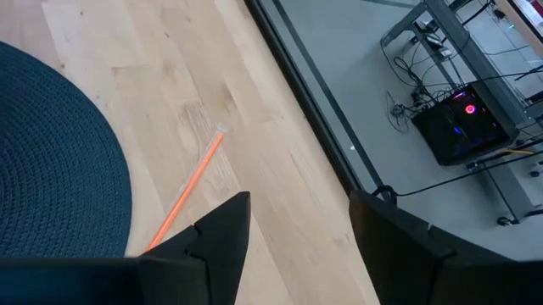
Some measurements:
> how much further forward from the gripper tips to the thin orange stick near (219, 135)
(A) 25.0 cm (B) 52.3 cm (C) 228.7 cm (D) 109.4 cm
A
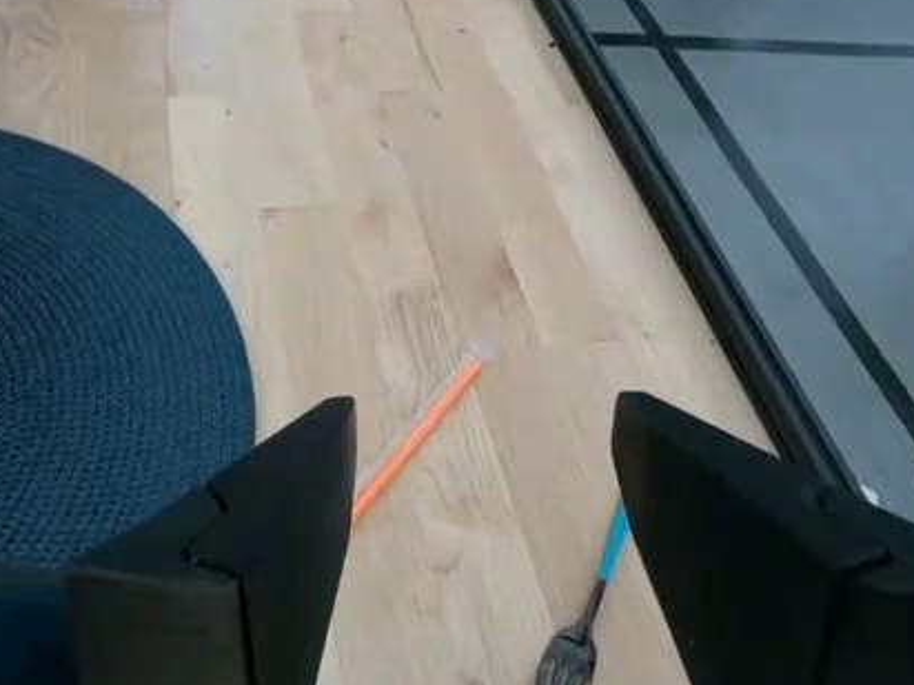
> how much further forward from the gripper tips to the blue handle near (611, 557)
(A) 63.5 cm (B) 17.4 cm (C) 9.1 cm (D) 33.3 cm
B
